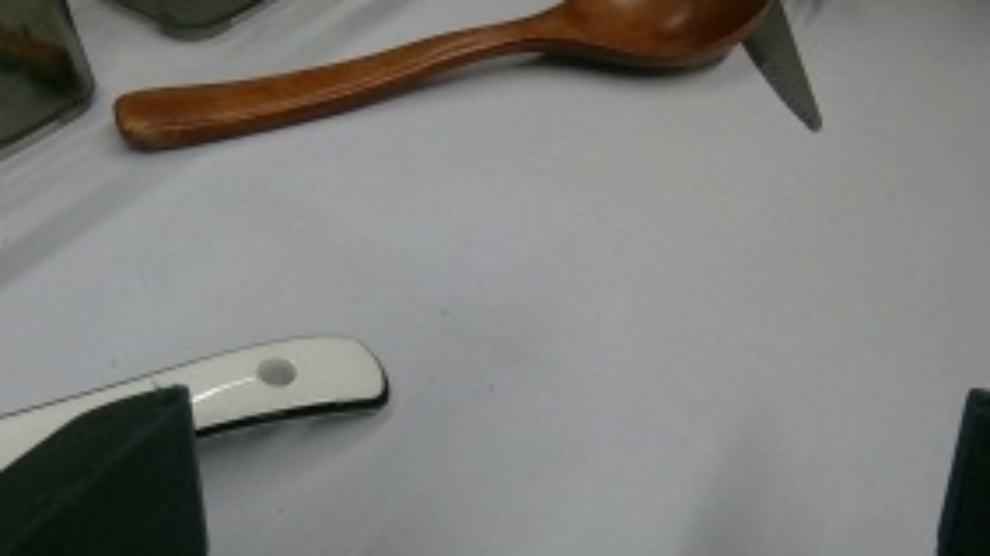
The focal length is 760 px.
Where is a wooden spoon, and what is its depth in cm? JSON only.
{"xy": [666, 15], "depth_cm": 20.8}
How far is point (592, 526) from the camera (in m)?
0.132
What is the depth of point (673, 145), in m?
0.198
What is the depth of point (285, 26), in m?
0.210
